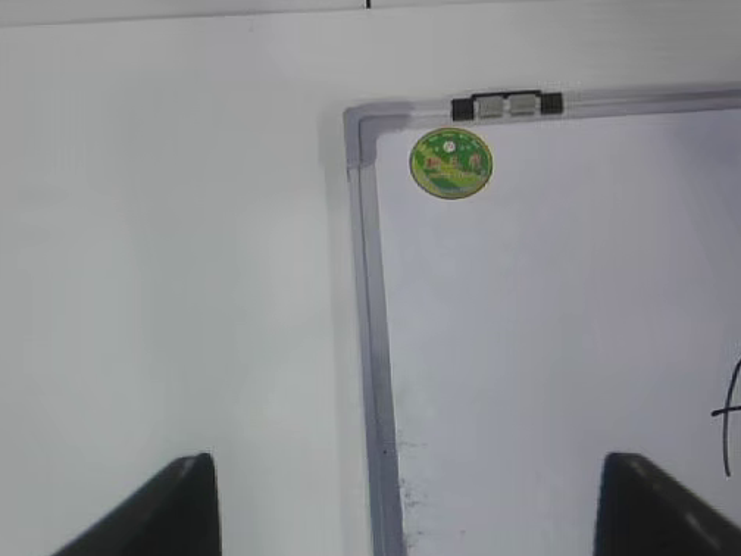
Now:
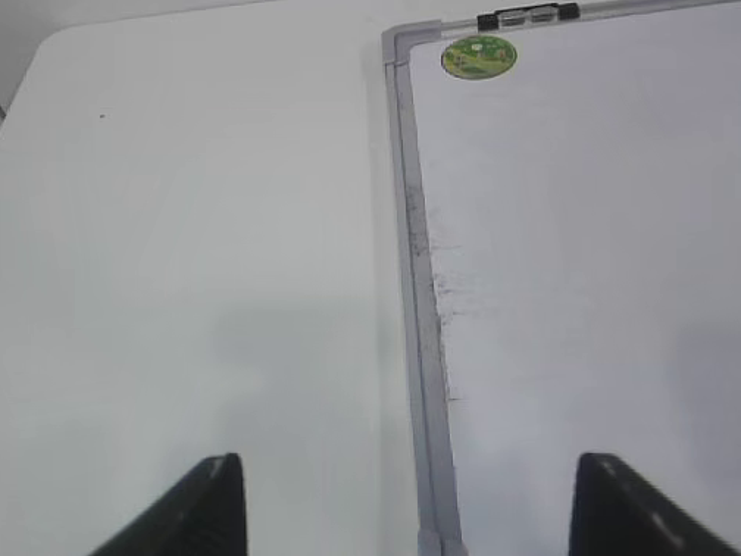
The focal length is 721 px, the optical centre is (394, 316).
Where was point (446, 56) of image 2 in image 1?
[415, 157]
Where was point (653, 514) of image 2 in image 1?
on the gripper
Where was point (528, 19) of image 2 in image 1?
[507, 111]
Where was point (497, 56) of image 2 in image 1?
[471, 165]
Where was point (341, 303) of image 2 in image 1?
[307, 511]
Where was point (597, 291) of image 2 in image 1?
[558, 516]
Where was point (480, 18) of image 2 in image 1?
[454, 103]
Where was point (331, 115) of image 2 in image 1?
[289, 233]
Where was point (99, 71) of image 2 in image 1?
[7, 126]
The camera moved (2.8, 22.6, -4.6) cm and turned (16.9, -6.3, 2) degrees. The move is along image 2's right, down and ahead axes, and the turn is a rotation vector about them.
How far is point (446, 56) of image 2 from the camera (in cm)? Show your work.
In image 1: (415, 157)
Lens distortion: small
Without the rotation = (415, 157) rotated by (-16.9, 6.3, -2) degrees = (492, 370)
Shift in y = 370 − 56 = 314 px
Pixels from centre = 370 − 316 = 54 px
Depth = (focal length × move down − pixels from centre × move ahead) ÷ shift = (721 × 22.6 − 54 × (-4.6)) ÷ 314 = (16294.6 − (-248.4)) ÷ 314 = 16543 ÷ 314 = 52.7 cm
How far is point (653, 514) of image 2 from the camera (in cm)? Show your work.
In image 1: it moves with the camera, so can't triangulate
Depth by eye ≈ 9.5 cm
